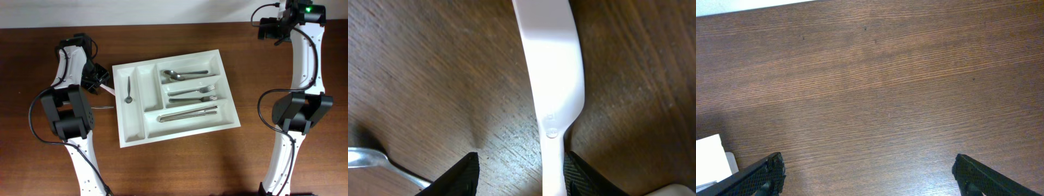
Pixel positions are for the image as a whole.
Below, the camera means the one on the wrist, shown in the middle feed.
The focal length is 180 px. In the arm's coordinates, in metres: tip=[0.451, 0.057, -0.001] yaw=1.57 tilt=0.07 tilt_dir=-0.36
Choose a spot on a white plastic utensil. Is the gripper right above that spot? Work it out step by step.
White plastic utensil: at (552, 81)
Where the gripper would land: (521, 151)
Offset right in the picture ≈ 0.013 m
Offset up in the picture ≈ 0.045 m
Picture right, in the arm's axes = (cos(yaw), sin(yaw)) = (cos(1.57), sin(1.57)) = (0.001, 1.000)
Picture up, in the arm's axes = (-sin(yaw), cos(yaw)) = (-1.000, 0.001)
Move = offset right * picture right + offset up * picture up = 0.013 * (0.001, 1.000) + 0.045 * (-1.000, 0.001) = (-0.045, 0.013) m
Target = tip + move = (0.451, 0.057) + (-0.045, 0.013) = (0.406, 0.070) m
Distance to move = sqrt((-0.045)^2 + 0.013^2) = 0.047 m
Lined up (within 0.02 m)? 0.047 >= 0.02, so no
